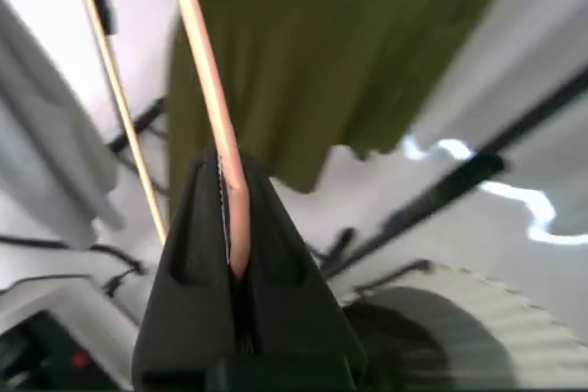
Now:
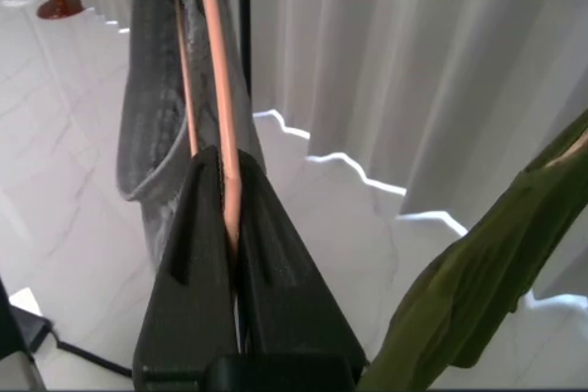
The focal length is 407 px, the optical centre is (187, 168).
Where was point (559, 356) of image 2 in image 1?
[383, 162]
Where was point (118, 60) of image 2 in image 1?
out of view
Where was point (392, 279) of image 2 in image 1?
hidden
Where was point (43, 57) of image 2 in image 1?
out of view
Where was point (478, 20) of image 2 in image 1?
out of view
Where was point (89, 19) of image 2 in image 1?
out of view
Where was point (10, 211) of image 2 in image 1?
out of view
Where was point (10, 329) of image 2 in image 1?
out of view
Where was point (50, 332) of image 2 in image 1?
out of view
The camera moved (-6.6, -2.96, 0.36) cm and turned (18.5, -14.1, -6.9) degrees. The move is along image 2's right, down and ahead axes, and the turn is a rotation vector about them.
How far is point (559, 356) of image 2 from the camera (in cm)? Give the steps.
Same point in image 1: (383, 162)
Lens distortion: too large to triangulate
Estimated depth ≈ 104.1 cm
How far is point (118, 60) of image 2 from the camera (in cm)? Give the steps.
Same point in image 1: out of view, so can't triangulate
Estimated depth ≈ 243.8 cm
